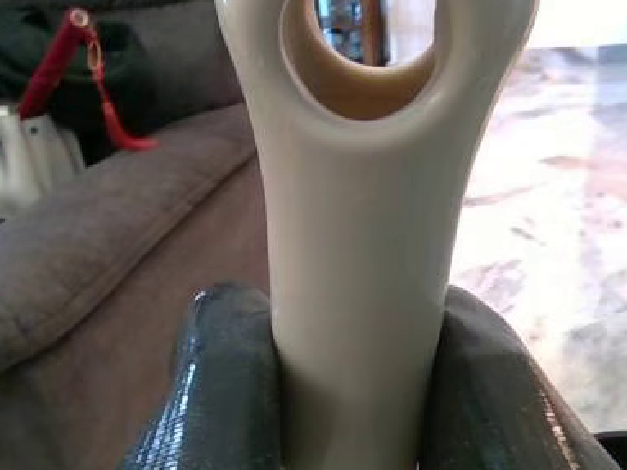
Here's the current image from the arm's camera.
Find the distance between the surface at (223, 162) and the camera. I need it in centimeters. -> Around 101.1 centimeters.
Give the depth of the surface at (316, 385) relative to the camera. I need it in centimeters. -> Around 7.8 centimeters.
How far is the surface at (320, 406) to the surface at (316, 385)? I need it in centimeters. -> Around 0.3 centimeters.
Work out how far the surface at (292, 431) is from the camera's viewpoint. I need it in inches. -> Around 3.3 inches.
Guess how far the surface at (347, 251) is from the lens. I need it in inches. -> Around 2.7 inches.
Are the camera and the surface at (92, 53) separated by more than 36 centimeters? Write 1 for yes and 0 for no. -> 1
